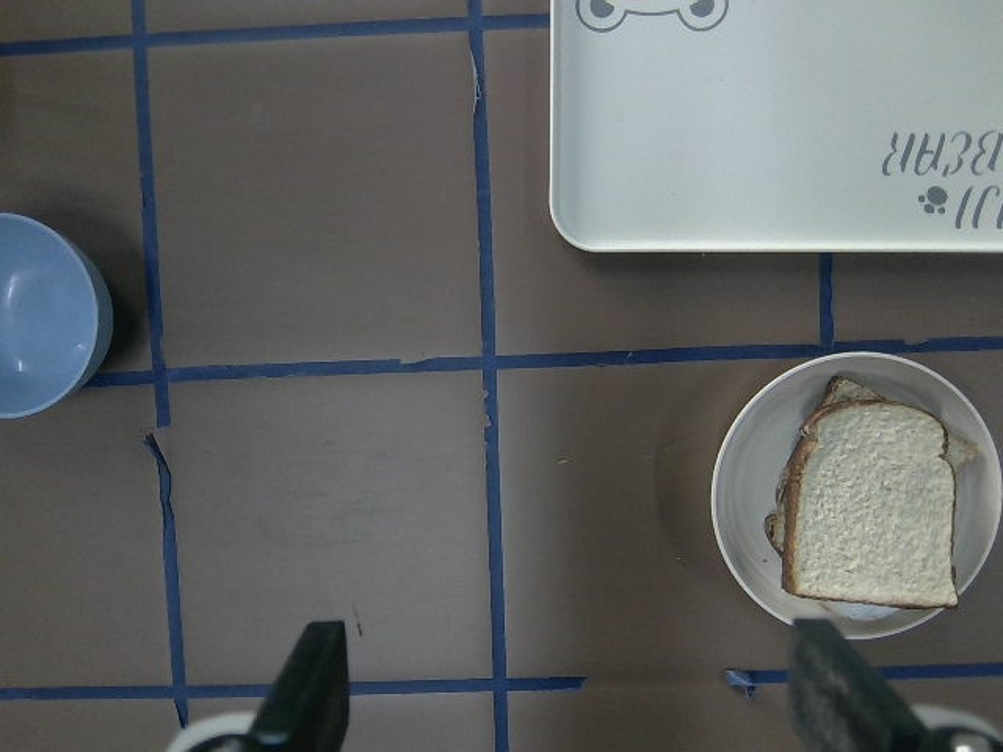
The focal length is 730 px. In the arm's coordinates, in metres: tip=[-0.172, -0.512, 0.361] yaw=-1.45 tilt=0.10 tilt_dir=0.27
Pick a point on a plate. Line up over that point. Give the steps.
Plate: pixel (760, 439)
Where the gripper would land: (535, 451)
Offset right in the picture ≈ 0.160 m
Offset up in the picture ≈ 0.007 m
Picture right, in the arm's axes = (cos(yaw), sin(yaw)) = (cos(-1.45), sin(-1.45)) = (0.121, -0.993)
Picture up, in the arm's axes = (-sin(yaw), cos(yaw)) = (0.993, 0.121)
Move = offset right · picture right + offset up · picture up = 0.160 · (0.121, -0.993) + 0.007 · (0.993, 0.121) = (0.026, -0.158) m
Goal = tip + move = (-0.172, -0.512) + (0.026, -0.158) = (-0.146, -0.670) m
Distance to move = √(0.026² + (-0.158)²) = 0.160 m
Lined up to begin with (within 0.02 m)? 0.160 ≥ 0.02, so no
